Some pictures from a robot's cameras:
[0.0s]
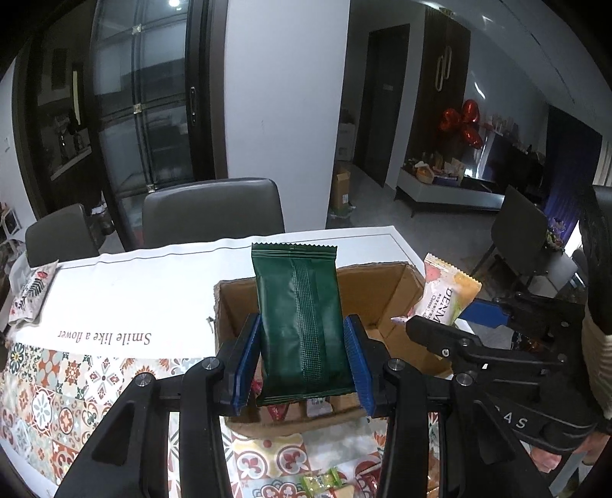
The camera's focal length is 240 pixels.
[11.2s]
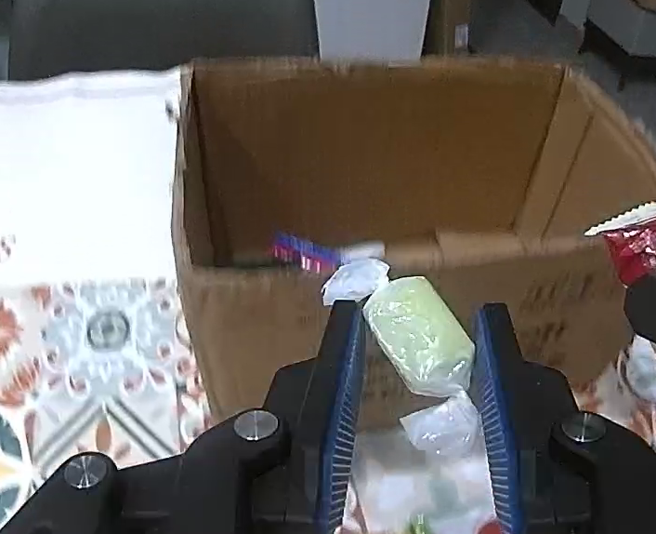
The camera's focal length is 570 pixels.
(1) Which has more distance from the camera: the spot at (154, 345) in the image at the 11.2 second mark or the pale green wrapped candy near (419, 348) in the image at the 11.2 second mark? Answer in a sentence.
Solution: It would be the spot at (154, 345) in the image at the 11.2 second mark.
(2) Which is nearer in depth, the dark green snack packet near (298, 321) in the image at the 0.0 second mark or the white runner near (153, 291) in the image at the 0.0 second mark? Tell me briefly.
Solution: The dark green snack packet, I think.
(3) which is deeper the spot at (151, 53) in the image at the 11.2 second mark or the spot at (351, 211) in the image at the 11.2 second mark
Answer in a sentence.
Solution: I think the spot at (151, 53) in the image at the 11.2 second mark.
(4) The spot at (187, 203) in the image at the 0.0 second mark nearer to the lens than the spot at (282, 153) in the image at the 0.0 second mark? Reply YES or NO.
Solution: YES.
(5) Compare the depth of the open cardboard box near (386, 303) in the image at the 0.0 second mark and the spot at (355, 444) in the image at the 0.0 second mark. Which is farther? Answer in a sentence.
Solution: It would be the open cardboard box near (386, 303) in the image at the 0.0 second mark.
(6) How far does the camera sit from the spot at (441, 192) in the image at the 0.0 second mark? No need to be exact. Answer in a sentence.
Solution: The camera is 1.97 meters from the spot at (441, 192) in the image at the 0.0 second mark.
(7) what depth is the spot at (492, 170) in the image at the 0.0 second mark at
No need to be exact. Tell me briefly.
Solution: Close to 2.29 meters.
